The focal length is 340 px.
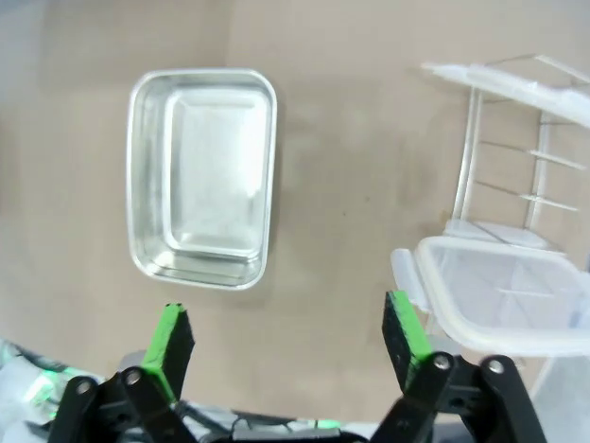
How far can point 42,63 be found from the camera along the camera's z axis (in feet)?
1.02

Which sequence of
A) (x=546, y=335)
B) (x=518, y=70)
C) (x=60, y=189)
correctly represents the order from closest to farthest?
(x=546, y=335) < (x=518, y=70) < (x=60, y=189)

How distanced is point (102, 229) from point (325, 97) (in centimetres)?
28.5

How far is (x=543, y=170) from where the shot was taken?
296 mm

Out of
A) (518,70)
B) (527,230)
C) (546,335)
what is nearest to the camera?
(546,335)

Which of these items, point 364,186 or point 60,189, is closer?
point 364,186

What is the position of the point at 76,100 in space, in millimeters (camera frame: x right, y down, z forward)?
(-250, -139, 320)

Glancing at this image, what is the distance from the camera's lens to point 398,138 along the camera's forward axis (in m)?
0.31

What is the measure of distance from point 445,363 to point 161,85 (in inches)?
12.41

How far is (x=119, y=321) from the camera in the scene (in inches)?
15.28

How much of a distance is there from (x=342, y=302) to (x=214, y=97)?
0.24 meters

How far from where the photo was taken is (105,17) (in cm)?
29.3

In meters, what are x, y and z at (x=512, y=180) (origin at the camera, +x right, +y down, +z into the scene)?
(0.225, -0.043, 0.303)

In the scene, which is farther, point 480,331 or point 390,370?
point 390,370

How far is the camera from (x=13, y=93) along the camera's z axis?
32.1 centimetres

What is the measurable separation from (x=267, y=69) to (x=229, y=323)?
27.1 cm

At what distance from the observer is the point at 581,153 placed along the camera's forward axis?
28.5 centimetres

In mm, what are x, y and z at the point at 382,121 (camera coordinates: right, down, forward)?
(81, -93, 304)

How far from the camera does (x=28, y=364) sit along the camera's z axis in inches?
21.19

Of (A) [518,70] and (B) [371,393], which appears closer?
(A) [518,70]

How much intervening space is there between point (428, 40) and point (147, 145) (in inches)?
11.46

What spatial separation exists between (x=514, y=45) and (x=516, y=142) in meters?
0.10

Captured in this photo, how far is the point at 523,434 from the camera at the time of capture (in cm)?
5.9
